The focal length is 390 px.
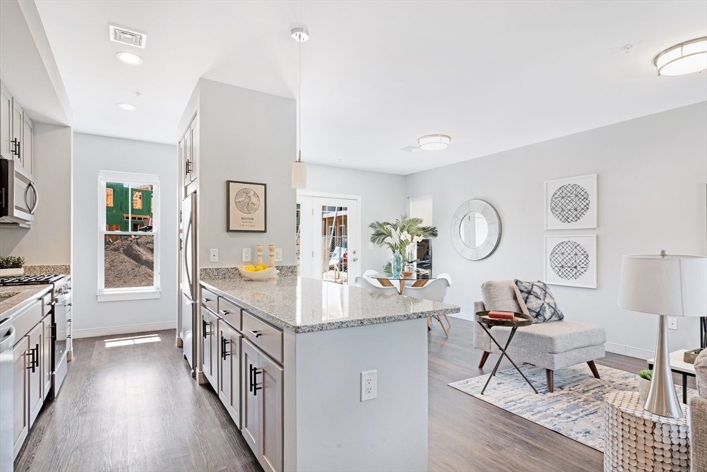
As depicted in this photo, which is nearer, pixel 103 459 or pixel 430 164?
pixel 103 459

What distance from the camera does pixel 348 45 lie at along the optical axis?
2580mm

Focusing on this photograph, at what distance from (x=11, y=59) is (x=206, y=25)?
1196mm

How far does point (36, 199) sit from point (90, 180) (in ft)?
5.28

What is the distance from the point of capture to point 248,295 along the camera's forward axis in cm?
217

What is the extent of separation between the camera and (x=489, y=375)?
3461mm

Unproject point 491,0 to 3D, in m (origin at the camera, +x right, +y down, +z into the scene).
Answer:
(0.75, -1.27, 2.12)

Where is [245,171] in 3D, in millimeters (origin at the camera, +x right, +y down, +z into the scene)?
(-914, -543, 3318)

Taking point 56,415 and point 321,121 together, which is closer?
point 56,415

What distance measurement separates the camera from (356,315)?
1.59m

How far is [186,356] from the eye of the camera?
12.5ft

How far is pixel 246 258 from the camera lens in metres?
3.33

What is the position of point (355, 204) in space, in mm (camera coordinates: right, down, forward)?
(30, -559, 6906)

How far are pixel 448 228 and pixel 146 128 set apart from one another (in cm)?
457

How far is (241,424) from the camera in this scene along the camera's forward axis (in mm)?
2146

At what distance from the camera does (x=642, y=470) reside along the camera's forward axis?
170 centimetres

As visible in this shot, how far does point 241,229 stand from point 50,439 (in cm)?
181

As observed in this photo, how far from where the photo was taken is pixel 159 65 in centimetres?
290

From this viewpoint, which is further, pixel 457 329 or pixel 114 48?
pixel 457 329

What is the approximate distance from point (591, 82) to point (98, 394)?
4.60 m

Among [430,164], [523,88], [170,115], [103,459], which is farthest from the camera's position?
[430,164]

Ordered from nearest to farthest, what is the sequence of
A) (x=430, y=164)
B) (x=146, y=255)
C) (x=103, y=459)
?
(x=103, y=459) → (x=146, y=255) → (x=430, y=164)

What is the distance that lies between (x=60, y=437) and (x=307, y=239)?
4494mm
